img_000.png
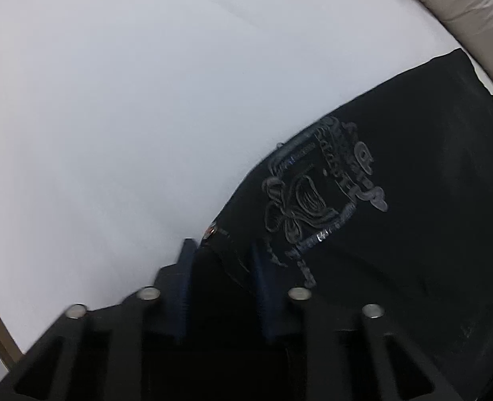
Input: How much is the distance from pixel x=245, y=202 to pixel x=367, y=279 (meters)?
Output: 0.103 m
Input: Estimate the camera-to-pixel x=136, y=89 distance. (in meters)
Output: 0.150 m
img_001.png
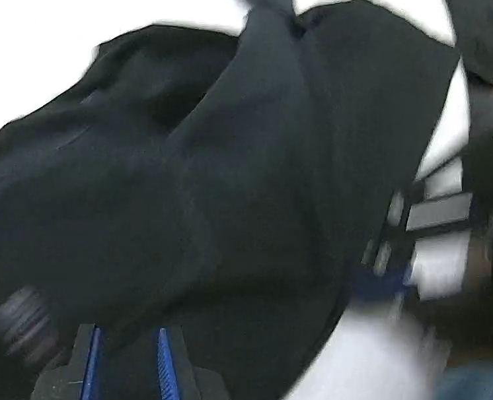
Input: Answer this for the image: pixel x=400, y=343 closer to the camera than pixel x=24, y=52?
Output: yes
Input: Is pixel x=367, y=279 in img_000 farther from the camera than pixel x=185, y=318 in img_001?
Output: no
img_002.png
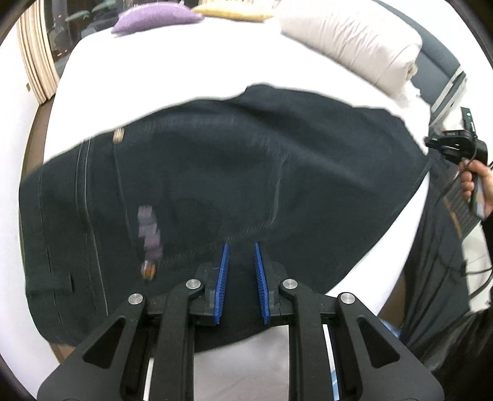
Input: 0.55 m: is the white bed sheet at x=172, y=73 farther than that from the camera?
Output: no
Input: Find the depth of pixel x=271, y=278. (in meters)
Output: 0.082 m
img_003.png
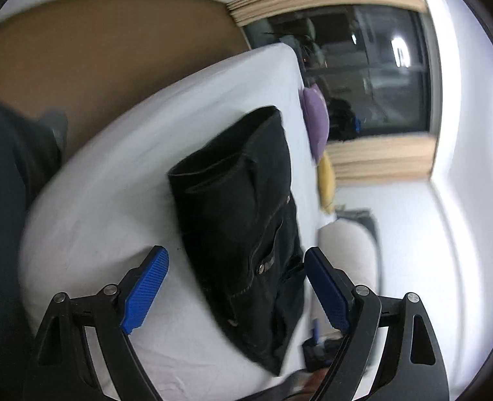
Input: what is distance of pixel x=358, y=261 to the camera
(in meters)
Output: 0.981 m
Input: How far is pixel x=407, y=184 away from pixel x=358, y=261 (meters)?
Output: 3.349 m
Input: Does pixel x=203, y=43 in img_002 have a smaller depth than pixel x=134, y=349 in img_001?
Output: no
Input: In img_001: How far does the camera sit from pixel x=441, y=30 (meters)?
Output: 0.582 m
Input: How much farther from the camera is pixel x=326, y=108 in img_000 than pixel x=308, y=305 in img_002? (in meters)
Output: 0.116 m
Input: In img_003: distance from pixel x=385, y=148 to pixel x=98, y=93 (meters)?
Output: 3.730 m
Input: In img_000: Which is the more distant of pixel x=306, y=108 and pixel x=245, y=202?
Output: pixel x=306, y=108
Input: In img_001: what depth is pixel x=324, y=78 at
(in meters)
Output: 0.324 m
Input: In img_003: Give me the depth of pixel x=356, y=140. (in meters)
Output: 2.890 m
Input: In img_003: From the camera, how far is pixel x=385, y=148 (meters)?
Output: 2.705 m
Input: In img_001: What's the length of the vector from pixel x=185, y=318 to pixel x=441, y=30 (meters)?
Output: 0.640 m
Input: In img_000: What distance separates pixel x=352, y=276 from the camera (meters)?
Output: 0.149 m
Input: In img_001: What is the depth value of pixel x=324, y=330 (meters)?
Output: 0.214 m
